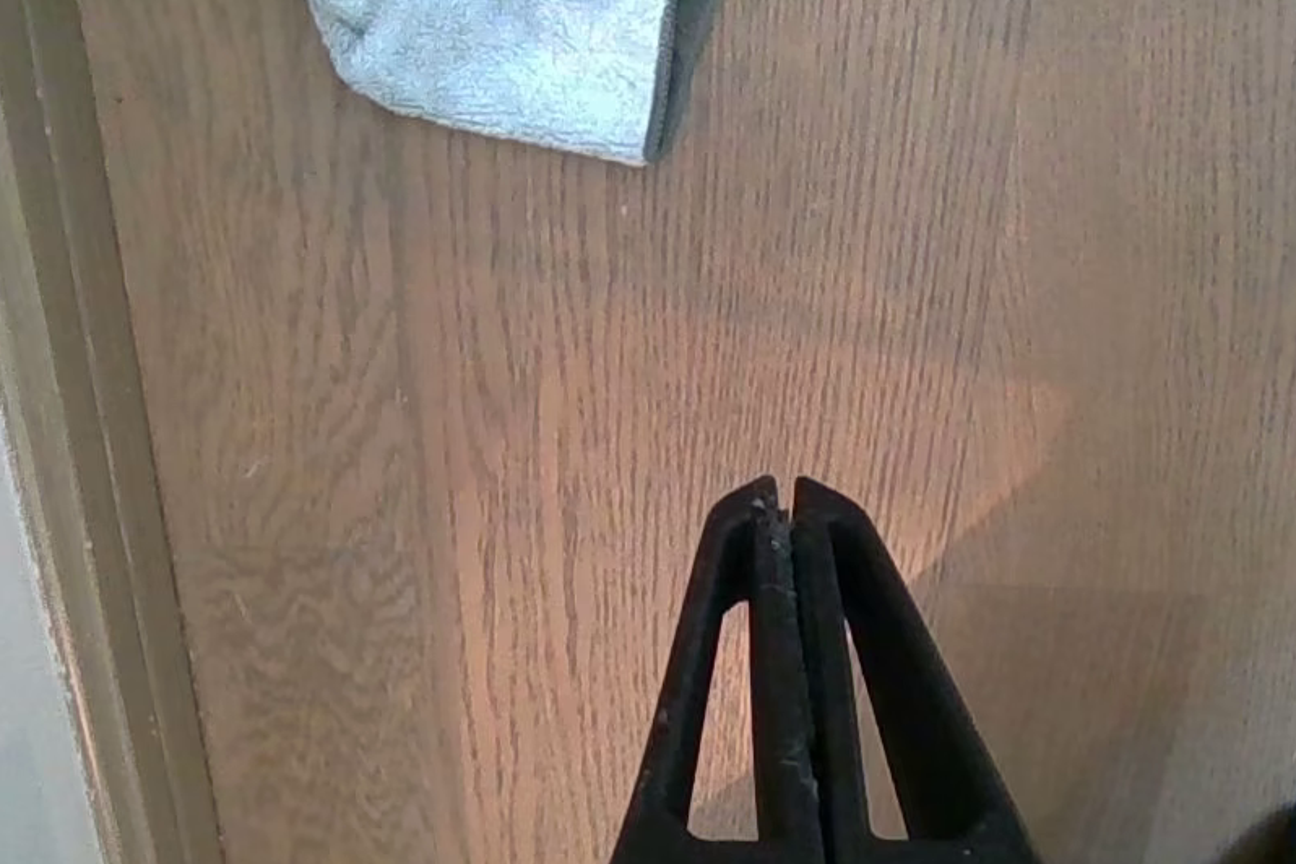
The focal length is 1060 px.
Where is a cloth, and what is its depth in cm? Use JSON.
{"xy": [509, 54], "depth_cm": 40.0}
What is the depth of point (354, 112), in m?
0.427
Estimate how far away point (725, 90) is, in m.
0.424
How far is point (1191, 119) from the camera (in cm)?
42.5
